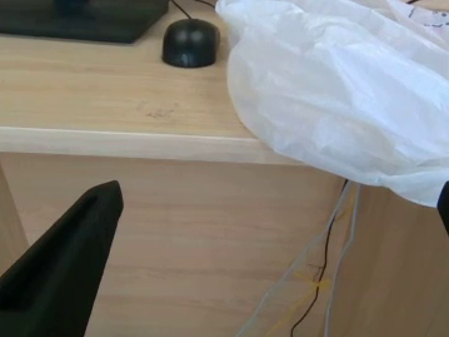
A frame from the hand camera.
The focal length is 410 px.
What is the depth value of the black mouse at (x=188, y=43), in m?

~0.36 metres.

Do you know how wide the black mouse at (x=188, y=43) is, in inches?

~2 inches.

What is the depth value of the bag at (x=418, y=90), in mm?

~208 millimetres.

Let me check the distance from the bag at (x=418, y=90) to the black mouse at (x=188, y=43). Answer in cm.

~23 centimetres.

